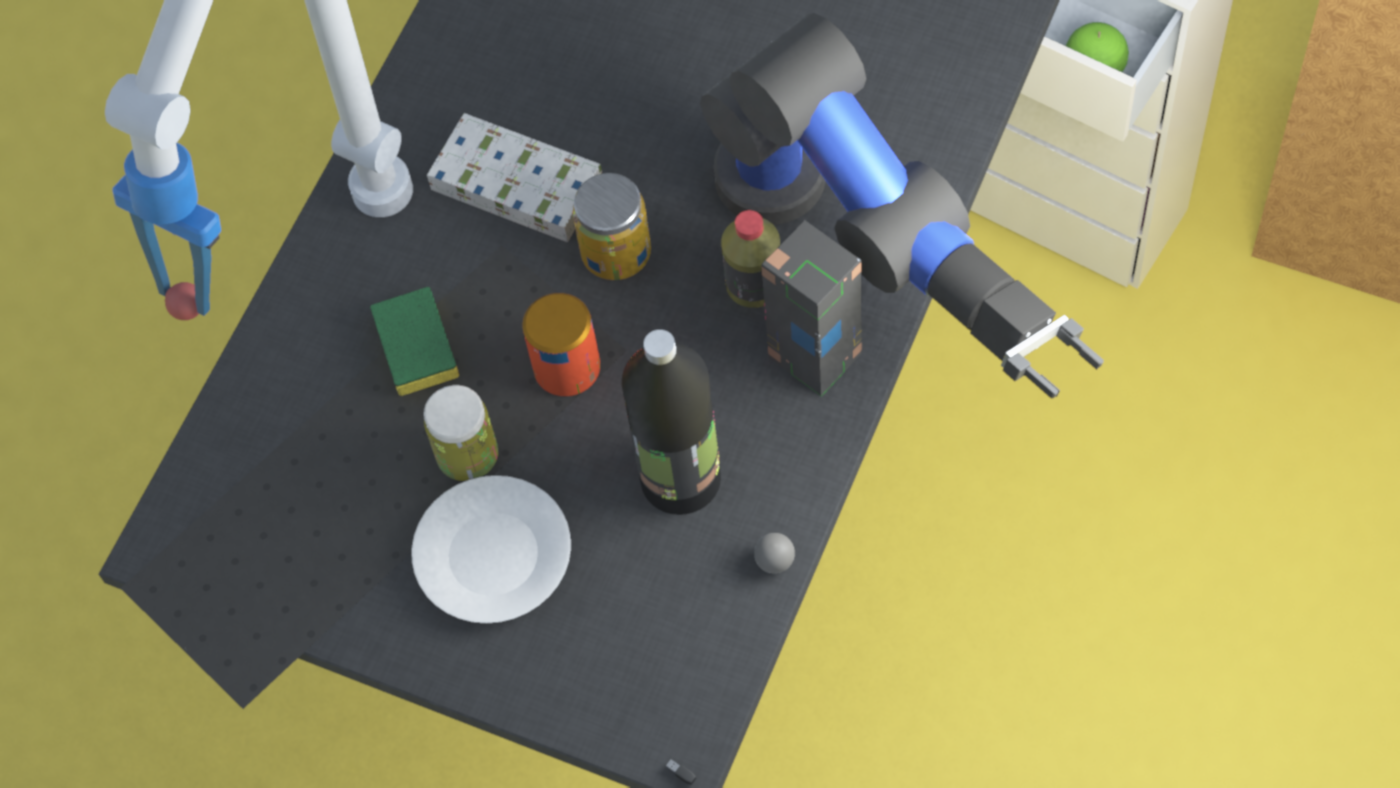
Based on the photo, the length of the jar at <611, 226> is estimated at 12 cm.
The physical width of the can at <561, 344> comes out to 7 cm.
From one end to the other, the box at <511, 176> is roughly 17 cm.
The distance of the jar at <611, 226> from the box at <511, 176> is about 19 cm.
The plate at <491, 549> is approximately 17 cm in width.
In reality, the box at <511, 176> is 10 cm wide.
